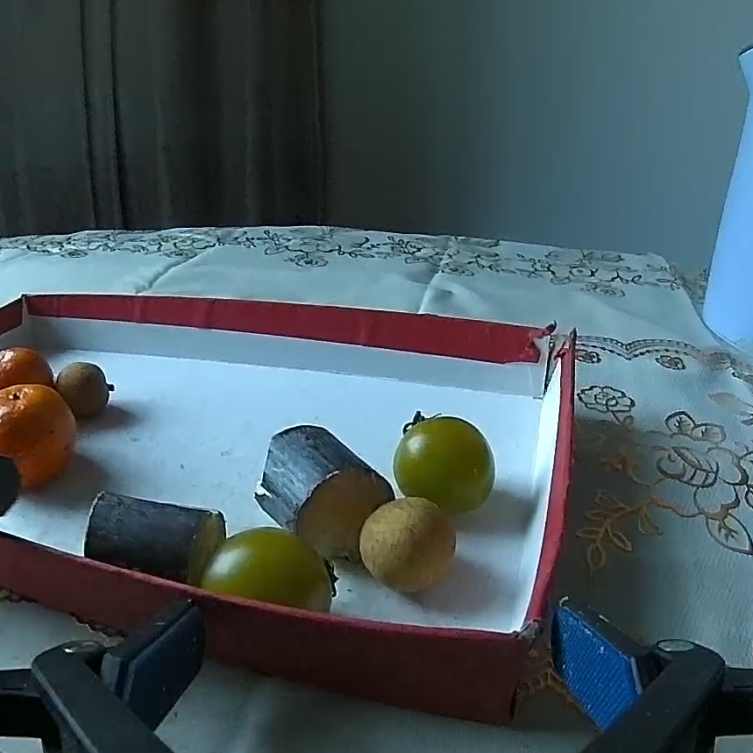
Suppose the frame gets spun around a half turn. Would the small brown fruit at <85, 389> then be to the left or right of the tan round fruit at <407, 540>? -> right
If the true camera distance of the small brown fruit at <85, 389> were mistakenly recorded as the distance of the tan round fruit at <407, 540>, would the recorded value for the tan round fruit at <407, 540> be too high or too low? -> too high
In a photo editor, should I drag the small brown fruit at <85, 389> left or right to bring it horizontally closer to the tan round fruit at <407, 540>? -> right
